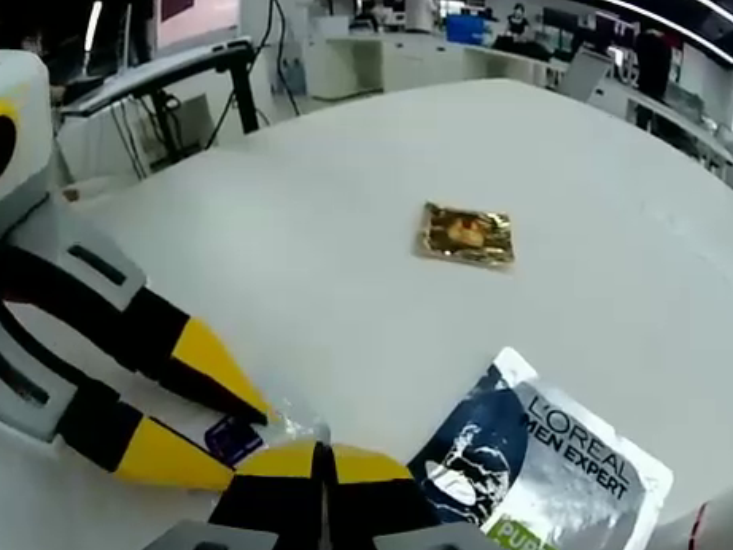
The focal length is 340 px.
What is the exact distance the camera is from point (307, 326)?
0.550 feet

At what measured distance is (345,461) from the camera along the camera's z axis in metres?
0.09

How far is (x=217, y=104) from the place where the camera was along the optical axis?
63.19 inches

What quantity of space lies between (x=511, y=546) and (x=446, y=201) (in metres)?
0.23

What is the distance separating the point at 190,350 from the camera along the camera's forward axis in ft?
0.35

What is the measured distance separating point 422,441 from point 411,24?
16.164 ft

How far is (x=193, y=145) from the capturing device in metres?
1.64

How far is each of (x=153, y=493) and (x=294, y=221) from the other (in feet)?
0.65

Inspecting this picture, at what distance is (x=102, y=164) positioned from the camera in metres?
1.15

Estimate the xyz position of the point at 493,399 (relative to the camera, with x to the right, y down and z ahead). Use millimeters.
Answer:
(56, 52, 131)

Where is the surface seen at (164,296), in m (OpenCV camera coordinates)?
(-0.128, 0.012, 0.186)

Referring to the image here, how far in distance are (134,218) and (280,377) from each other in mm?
244

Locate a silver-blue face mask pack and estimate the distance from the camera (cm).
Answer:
[547,485], 9.9 cm

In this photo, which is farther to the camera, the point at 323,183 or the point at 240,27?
the point at 240,27

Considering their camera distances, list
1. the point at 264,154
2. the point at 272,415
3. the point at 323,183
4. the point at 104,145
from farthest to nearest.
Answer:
the point at 104,145
the point at 264,154
the point at 323,183
the point at 272,415

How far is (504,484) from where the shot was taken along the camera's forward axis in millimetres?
102

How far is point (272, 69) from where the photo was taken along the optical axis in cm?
332.3

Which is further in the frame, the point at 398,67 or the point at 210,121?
the point at 398,67
